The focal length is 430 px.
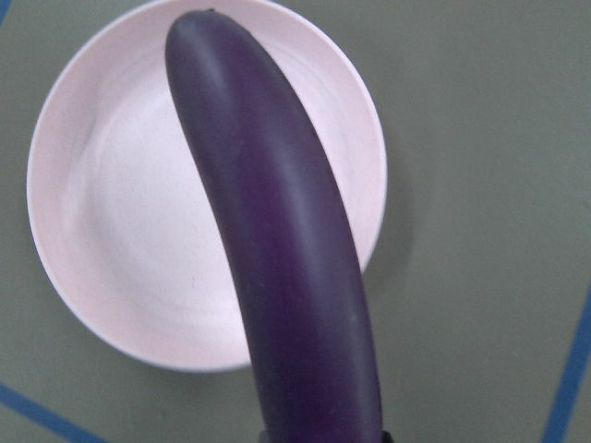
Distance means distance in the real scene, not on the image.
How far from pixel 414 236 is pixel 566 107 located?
113mm

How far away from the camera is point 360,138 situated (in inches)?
9.17

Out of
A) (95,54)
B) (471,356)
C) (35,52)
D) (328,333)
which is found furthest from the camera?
(35,52)

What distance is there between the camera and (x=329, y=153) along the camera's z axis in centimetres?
25.0

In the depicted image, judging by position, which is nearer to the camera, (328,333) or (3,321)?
(328,333)

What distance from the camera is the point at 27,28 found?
0.944ft

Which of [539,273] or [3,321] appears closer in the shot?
[539,273]

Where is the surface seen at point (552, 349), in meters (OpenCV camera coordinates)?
(0.138, 0.068, 0.229)

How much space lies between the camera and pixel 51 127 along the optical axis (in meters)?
0.255

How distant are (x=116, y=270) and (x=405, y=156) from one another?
182 mm

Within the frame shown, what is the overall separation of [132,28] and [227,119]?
0.188m

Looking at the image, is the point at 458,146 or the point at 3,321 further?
the point at 3,321

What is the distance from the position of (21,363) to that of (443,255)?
262 mm

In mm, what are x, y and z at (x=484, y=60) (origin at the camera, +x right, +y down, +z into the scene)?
(110, -95, 250)

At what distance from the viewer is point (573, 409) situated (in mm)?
225

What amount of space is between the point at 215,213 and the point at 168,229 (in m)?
0.148

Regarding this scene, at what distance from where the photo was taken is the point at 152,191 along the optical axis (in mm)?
261

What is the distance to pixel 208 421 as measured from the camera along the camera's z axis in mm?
247

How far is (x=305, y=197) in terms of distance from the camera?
10.7cm

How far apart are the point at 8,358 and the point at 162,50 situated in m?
0.213

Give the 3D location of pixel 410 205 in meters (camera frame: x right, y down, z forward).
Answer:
(0.066, -0.010, 0.246)

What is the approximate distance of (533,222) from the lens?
23.8 centimetres

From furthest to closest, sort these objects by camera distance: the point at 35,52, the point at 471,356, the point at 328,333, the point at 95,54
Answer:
the point at 35,52 → the point at 95,54 → the point at 471,356 → the point at 328,333
